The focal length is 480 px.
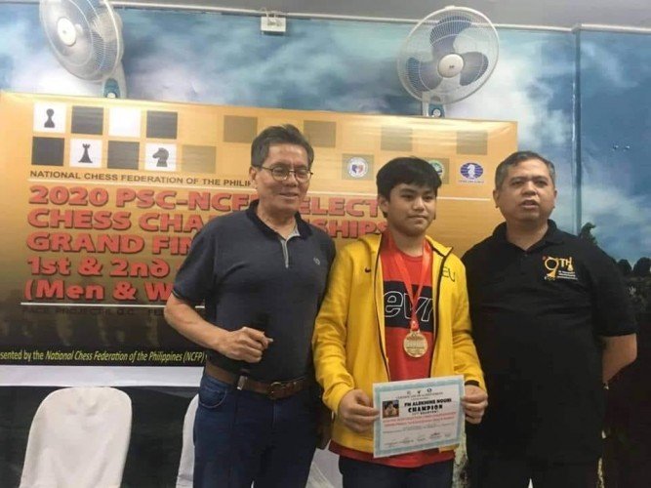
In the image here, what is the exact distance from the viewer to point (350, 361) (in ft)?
5.40

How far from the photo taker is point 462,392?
5.30 feet

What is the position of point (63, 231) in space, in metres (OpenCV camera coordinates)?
(-1.43, -0.07, 2.66)

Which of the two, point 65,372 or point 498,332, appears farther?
point 65,372

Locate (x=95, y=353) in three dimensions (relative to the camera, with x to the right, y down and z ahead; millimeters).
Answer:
(-1269, 605, 2672)

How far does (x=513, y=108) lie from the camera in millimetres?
3078

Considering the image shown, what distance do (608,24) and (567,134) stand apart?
78 cm

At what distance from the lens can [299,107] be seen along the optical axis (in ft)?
9.78

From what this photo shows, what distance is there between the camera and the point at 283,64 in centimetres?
297

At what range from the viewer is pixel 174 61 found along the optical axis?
2945 mm

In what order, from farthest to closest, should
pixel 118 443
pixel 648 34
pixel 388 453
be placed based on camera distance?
pixel 648 34 > pixel 118 443 > pixel 388 453

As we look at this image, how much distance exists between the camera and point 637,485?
290cm

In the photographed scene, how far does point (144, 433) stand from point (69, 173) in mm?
1554

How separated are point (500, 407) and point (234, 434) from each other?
97 centimetres

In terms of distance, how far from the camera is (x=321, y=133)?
2.79m

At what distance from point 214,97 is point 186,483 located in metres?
2.21

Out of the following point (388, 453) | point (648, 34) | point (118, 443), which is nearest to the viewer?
point (388, 453)

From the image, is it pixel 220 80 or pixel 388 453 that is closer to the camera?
pixel 388 453

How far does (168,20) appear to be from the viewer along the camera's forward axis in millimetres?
2957

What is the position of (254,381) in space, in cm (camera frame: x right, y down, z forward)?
(-24, 47, 165)

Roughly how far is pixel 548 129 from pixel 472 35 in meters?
0.82

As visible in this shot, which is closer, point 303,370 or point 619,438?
point 303,370

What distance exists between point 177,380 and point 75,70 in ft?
5.90
